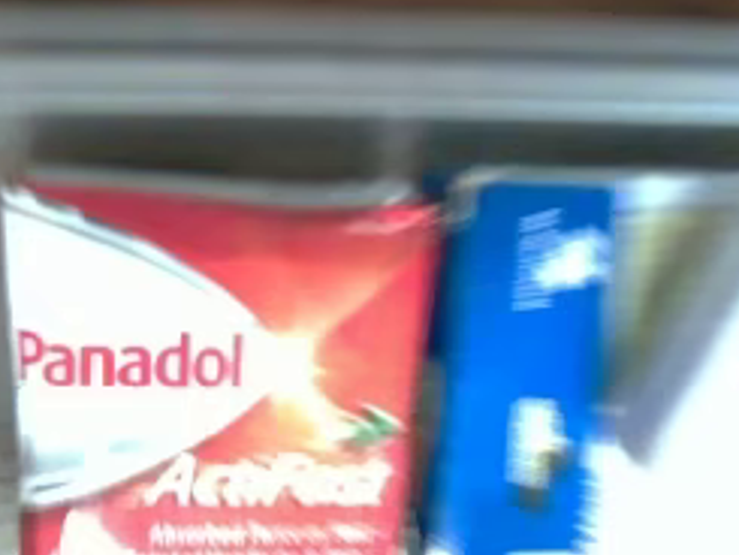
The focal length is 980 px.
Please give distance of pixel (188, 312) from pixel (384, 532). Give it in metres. Roughly 0.053 m.
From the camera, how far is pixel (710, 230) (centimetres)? About 18.1 cm.
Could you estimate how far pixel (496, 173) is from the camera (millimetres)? Depth: 176 mm.
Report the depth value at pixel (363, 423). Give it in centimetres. Its depth is about 16.7 cm.
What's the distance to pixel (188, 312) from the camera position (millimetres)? It's about 156 mm away.
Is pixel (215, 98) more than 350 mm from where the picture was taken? No
